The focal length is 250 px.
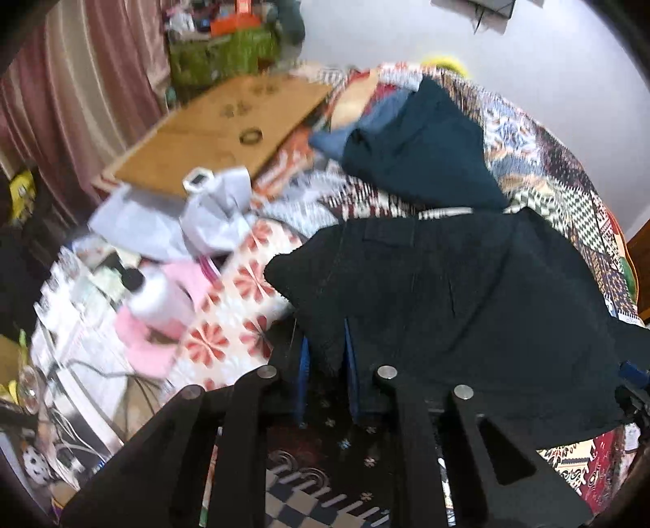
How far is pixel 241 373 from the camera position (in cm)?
18.4

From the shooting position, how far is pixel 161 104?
0.979 m

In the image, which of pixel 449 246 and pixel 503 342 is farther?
pixel 449 246

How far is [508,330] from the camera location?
14.3cm

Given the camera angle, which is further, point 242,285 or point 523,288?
point 242,285

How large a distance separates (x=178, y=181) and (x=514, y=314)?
18.65 inches

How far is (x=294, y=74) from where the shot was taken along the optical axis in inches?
26.99

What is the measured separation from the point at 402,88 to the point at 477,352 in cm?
55.4

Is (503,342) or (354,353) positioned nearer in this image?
(354,353)

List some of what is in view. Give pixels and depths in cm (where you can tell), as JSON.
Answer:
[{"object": "patchwork bedspread", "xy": [569, 195]}, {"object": "white bottle", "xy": [159, 301], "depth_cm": 24.2}, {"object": "wooden lap table", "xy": [211, 134], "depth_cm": 41.8}]

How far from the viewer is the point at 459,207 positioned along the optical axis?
11.82 inches

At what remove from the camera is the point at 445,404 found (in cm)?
6.3

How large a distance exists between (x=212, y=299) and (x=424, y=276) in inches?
7.54

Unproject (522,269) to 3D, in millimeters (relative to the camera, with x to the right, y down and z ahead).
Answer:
(173, 6, 171)

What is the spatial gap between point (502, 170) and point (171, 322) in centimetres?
60.6

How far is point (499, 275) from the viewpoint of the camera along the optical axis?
0.173 meters

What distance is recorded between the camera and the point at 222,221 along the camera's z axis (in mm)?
327

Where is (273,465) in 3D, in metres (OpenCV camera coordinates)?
(-0.034, 0.128, 0.116)
